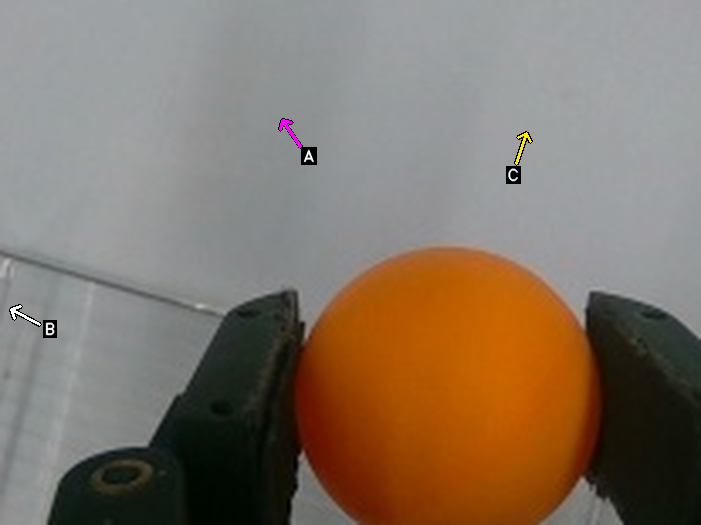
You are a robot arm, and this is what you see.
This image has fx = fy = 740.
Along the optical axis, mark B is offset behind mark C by 4 cm.
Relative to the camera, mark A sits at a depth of 29 cm.
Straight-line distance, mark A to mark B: 14 cm.
